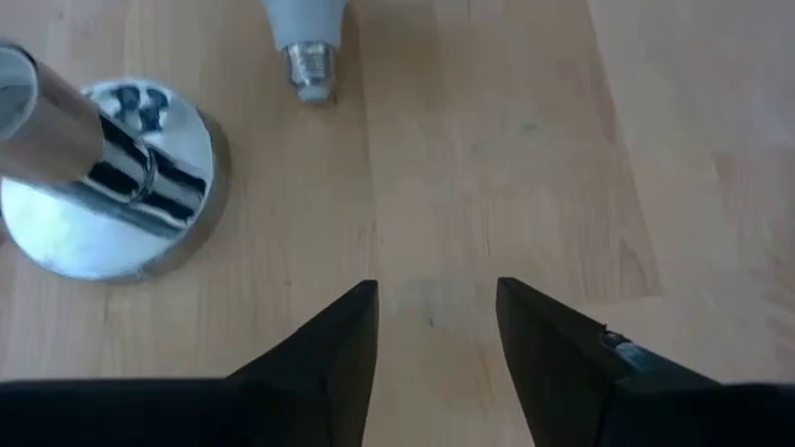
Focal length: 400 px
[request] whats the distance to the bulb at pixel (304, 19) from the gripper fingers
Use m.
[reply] Close to 0.144 m.
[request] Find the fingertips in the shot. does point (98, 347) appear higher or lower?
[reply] Point (98, 347) is lower in the shot.
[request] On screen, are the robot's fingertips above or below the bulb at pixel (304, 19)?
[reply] In the photo, the robot's fingertips are below the bulb at pixel (304, 19).
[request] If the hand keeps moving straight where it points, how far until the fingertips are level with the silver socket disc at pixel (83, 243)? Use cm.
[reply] 6.8 cm forward.
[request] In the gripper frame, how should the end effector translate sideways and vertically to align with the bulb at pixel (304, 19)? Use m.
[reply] Move the gripper 0.054 m left and 0.082 m up.
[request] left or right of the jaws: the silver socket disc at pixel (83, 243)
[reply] I'd say left.
